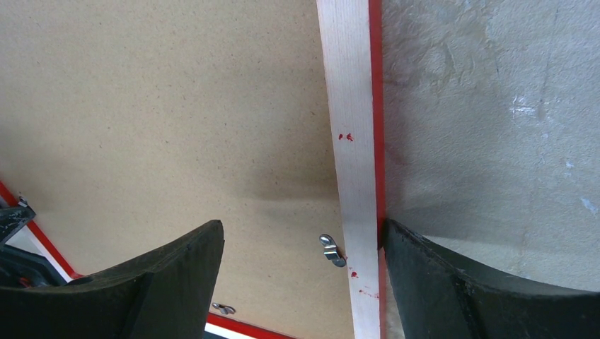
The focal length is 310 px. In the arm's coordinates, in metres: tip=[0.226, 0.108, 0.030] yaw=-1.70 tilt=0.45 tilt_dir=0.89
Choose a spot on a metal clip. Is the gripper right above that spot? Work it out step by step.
Metal clip: pixel (332, 253)
Spot straight below the gripper: (313, 208)
Error right in the picture ≈ 0.012 m
Error up in the picture ≈ -0.029 m
Picture right, in the arm's axes = (cos(yaw), sin(yaw)) = (cos(-1.70), sin(-1.70)) = (-0.129, -0.992)
Picture up, in the arm's axes = (-sin(yaw), cos(yaw)) = (0.992, -0.129)
Move = error right × picture right + error up × picture up = 0.012 × (-0.129, -0.992) + (-0.029) × (0.992, -0.129) = (-0.030, -0.008) m
New position = tip + move = (0.226, 0.108) + (-0.030, -0.008) = (0.196, 0.100) m
Length of the move = √((-0.030)² + (-0.008)²) = 0.031 m
Lined up (within 0.02 m)? 0.031 ≥ 0.02, so no
